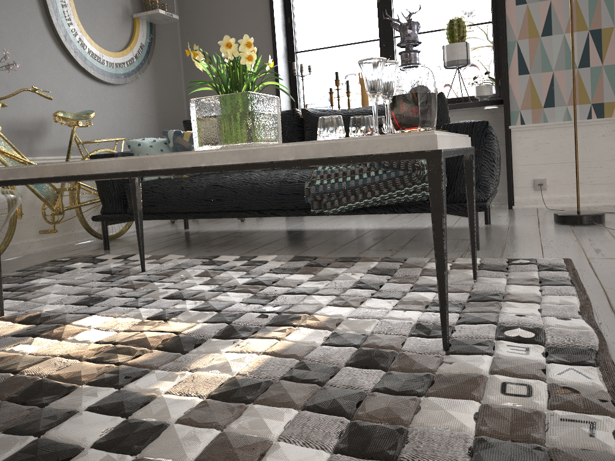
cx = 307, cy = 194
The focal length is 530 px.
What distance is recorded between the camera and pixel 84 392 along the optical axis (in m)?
1.08

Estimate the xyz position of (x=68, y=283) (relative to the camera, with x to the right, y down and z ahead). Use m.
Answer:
(-0.99, 0.37, 2.20)

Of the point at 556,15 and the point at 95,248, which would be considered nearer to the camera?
the point at 95,248

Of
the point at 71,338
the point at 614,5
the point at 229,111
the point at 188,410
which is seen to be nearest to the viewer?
the point at 188,410

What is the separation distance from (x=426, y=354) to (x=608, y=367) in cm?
35

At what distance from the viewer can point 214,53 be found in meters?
4.70

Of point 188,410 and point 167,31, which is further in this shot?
point 167,31

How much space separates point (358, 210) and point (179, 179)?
1.12 m

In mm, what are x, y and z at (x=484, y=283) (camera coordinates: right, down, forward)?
(583, 293, 1751)

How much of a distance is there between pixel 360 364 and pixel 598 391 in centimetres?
45

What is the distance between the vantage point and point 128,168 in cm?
147

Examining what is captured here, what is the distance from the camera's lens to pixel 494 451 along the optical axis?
2.52 feet

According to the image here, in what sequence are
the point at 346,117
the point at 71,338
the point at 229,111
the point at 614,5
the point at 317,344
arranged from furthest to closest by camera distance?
1. the point at 614,5
2. the point at 346,117
3. the point at 229,111
4. the point at 71,338
5. the point at 317,344

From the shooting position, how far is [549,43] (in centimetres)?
368

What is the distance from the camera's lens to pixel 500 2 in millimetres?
3745

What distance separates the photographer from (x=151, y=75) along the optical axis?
175 inches

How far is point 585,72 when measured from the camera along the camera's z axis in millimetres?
3613

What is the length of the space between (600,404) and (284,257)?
167cm

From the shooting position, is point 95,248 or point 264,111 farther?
point 95,248

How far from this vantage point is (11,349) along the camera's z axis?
1.40 metres

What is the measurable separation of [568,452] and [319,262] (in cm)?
156

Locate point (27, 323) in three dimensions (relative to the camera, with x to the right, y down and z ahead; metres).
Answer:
(-0.87, 0.40, 1.66)

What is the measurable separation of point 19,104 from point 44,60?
37cm
